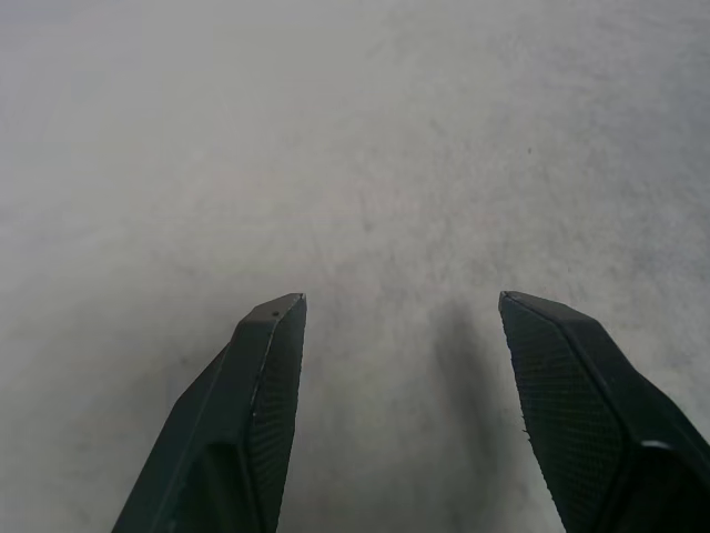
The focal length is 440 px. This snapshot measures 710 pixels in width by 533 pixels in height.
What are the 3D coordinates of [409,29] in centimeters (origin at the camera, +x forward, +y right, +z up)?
(19.8, 2.5, 10.9)

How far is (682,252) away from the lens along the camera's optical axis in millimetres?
129

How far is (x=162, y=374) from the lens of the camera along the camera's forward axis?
0.378ft

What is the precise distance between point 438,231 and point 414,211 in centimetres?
1.1

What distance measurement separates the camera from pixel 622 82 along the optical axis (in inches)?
6.76

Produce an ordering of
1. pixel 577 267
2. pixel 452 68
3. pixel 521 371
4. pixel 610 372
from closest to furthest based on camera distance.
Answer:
pixel 610 372 → pixel 521 371 → pixel 577 267 → pixel 452 68

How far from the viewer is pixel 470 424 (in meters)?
0.105

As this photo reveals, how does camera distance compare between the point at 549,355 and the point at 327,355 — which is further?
the point at 327,355

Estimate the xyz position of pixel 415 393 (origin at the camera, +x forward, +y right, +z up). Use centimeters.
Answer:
(11.0, 1.5, -3.1)

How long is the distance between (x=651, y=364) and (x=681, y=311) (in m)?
0.020

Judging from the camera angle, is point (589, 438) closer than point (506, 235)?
Yes

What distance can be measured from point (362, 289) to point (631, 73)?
5.76 inches

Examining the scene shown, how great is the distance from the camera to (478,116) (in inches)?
6.47

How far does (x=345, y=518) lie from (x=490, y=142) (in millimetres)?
128

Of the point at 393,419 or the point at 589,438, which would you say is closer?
the point at 589,438

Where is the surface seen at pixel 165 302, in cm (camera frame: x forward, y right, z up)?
(12.8, -5.6, -1.0)

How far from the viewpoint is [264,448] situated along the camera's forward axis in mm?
68

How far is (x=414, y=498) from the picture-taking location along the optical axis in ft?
0.322

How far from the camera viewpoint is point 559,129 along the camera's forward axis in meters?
0.159

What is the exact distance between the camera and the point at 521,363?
89 mm

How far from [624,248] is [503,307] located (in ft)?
0.188

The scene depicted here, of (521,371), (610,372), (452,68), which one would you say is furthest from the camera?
(452,68)

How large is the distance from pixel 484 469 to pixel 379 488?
0.080 feet
